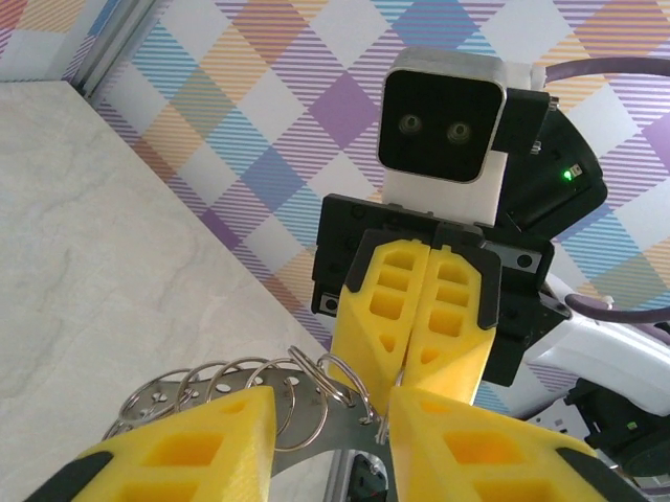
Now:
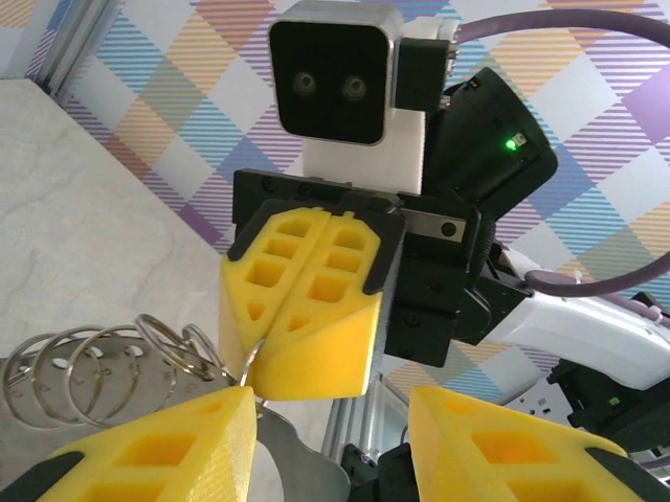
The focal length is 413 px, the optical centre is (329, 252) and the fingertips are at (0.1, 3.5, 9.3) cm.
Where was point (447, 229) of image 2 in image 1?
[523, 260]
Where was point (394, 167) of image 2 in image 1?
[473, 200]
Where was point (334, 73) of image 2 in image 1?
[441, 118]
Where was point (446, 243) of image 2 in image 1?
[521, 273]
